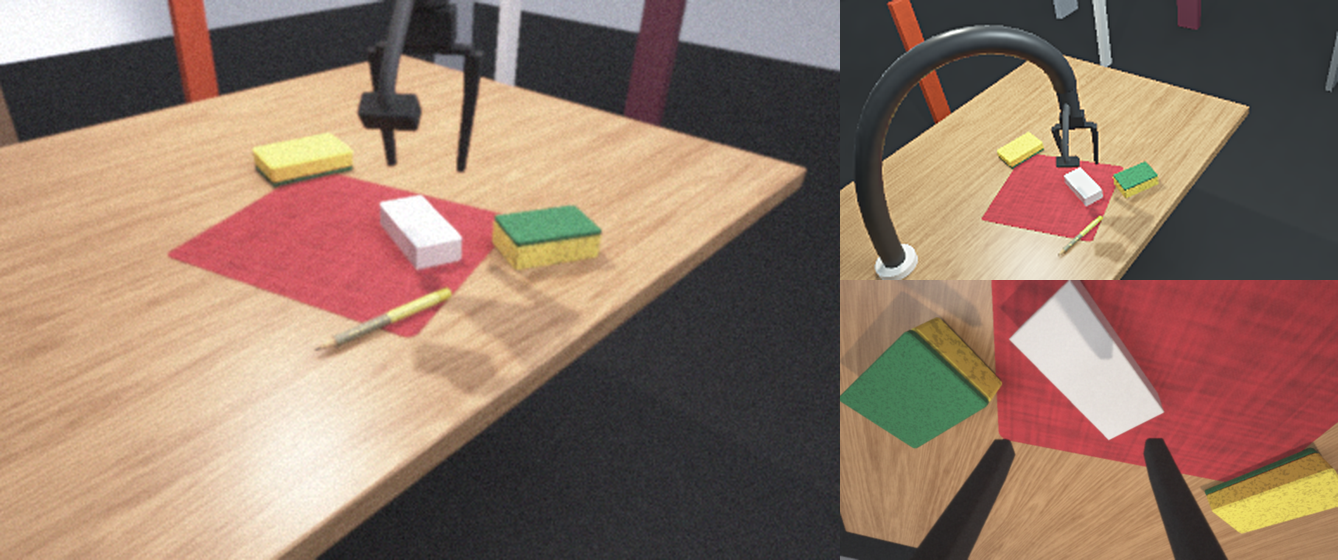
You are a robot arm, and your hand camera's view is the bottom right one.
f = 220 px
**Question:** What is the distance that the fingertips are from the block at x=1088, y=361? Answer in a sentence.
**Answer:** Measured from the fingertips, the block at x=1088, y=361 is 2.4 in away.

